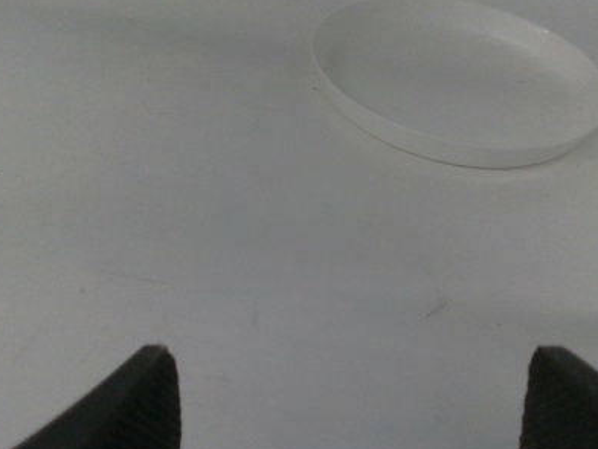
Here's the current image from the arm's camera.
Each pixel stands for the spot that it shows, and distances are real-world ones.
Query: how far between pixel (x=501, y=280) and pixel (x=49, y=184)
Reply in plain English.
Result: Pixel (x=501, y=280) and pixel (x=49, y=184) are 21.1 cm apart.
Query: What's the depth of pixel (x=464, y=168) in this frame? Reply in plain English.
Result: The camera sees pixel (x=464, y=168) at a depth of 36.9 cm.
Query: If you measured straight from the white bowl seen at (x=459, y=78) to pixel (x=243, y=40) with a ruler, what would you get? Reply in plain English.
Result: From the white bowl seen at (x=459, y=78) to pixel (x=243, y=40) it is 14.4 cm.
